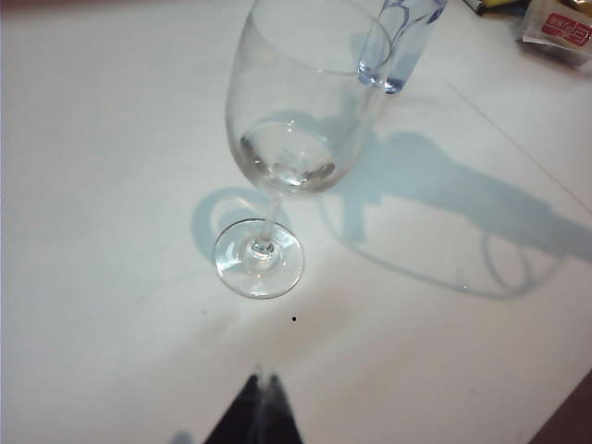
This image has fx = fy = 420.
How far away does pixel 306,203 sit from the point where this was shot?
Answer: 38.8 cm.
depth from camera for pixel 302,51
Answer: 20.6 cm.
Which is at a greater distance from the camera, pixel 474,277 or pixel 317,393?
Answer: Pixel 474,277.
